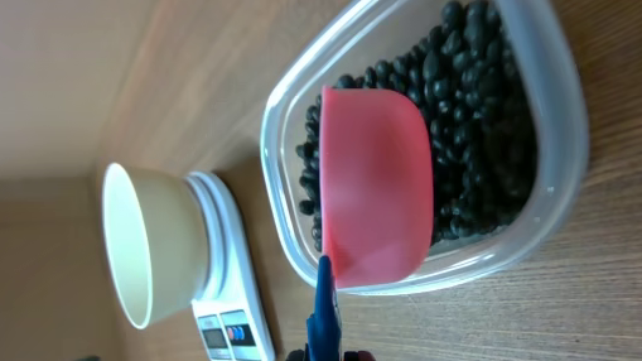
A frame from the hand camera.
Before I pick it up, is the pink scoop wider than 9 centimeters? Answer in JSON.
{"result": false}
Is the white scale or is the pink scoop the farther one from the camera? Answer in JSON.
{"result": "white scale"}
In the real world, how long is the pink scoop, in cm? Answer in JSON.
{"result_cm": 6.6}
